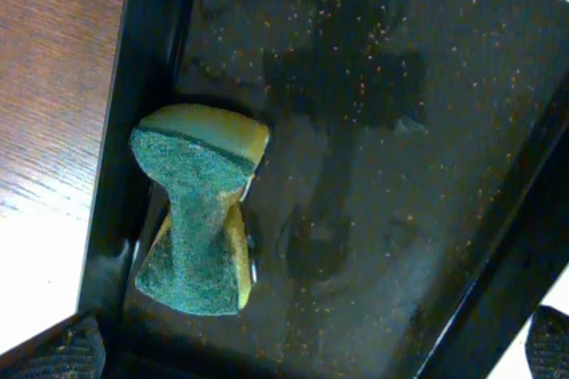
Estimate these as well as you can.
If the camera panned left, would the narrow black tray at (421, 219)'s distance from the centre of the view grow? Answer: Yes.
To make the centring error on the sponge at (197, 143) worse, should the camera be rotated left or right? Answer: Right.
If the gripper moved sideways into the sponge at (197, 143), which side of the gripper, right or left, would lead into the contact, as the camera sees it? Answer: Left.
